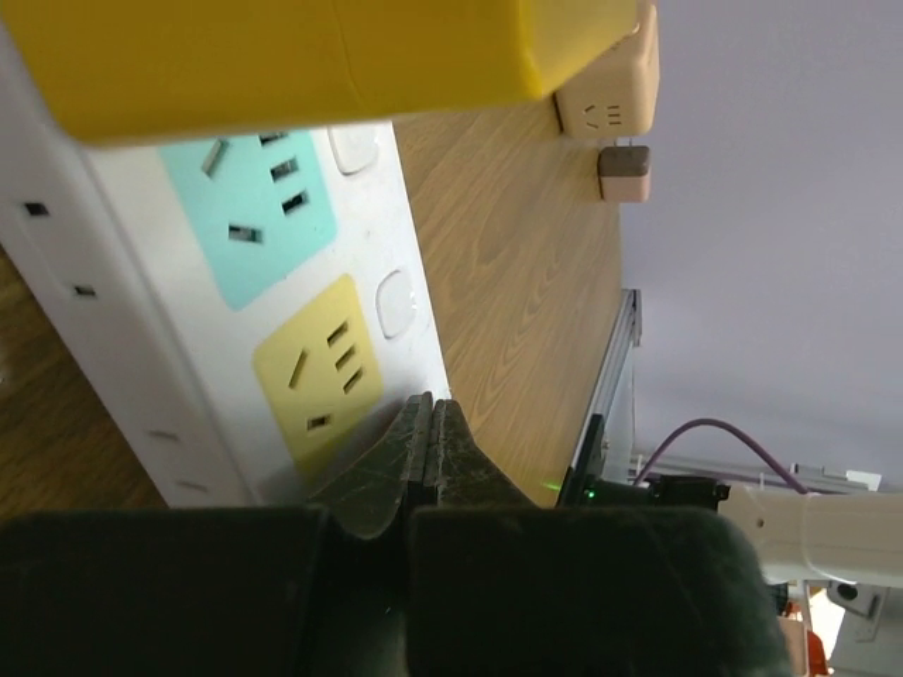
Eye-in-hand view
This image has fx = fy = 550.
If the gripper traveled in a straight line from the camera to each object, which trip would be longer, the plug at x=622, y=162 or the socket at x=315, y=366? the plug
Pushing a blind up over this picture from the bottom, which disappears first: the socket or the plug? the socket
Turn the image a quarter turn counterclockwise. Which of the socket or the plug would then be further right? the socket
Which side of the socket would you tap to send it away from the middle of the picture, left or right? right
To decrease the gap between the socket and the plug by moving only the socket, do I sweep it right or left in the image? right
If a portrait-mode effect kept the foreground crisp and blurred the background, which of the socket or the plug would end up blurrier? the plug
